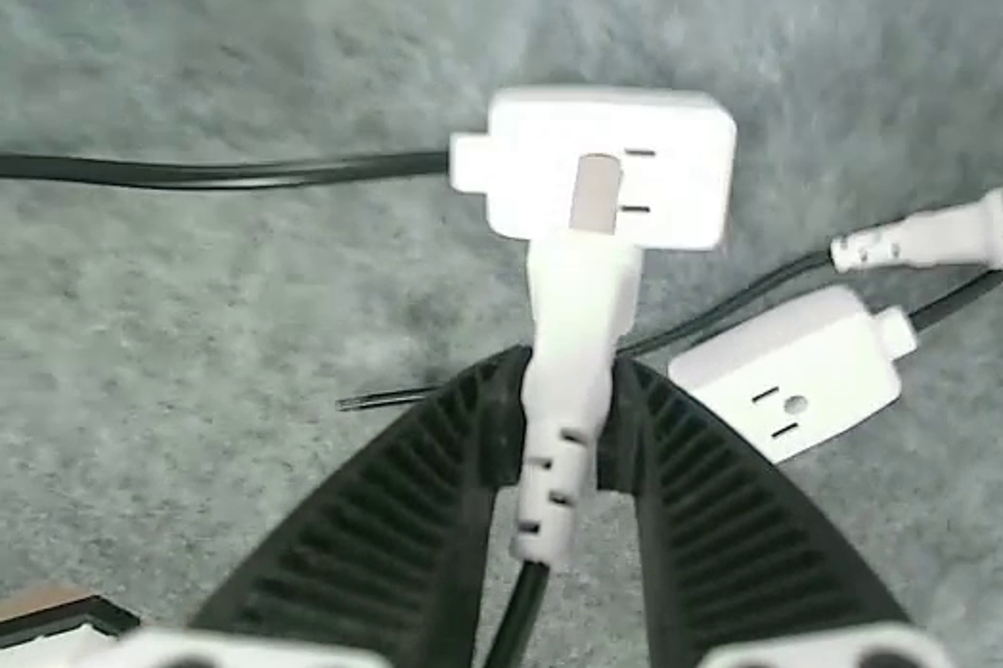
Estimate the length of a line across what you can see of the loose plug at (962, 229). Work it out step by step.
Real span ≈ 1.4 cm
Edges: (955, 205), (973, 264)
Apparent span = √((973 - 955)² + (264 - 205)²) = 62 px
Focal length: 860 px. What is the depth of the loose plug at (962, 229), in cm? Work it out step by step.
Distance = focal length · real span / apparent span = 860 · 1.4 / 62 = 19.4 cm
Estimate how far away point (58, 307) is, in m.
0.21
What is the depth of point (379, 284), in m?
0.21
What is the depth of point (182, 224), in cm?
20.3
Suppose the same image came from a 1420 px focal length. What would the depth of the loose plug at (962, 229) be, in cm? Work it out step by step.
Distance = focal length · real span / apparent span = 1420 · 1.4 / 62 = 32.1 cm
